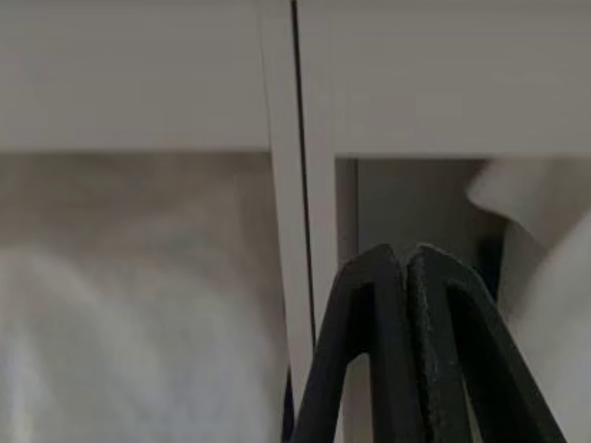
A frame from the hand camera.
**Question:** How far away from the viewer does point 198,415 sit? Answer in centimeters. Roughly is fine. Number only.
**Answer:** 75

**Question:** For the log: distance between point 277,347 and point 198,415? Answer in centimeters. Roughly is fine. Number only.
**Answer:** 9

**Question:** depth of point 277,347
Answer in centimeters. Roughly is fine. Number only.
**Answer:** 74

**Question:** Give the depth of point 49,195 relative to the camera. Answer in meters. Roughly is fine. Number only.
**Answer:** 0.76

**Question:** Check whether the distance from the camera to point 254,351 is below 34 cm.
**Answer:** No

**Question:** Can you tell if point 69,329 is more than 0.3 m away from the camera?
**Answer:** Yes

